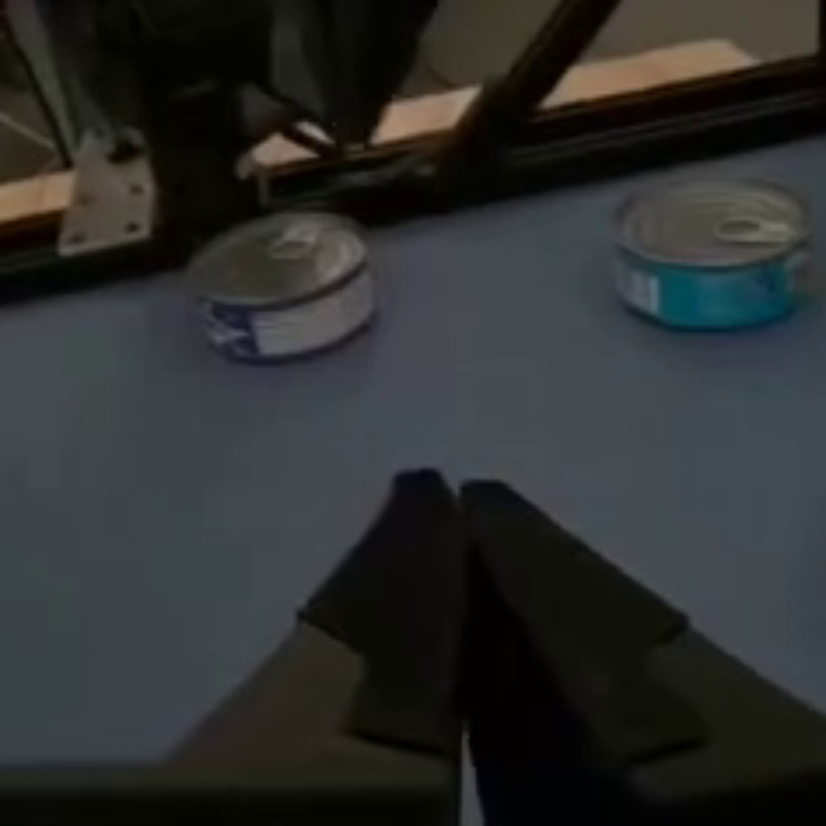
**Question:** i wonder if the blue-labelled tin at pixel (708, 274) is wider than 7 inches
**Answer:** No.

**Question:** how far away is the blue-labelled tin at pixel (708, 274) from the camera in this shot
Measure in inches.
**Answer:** 18.3

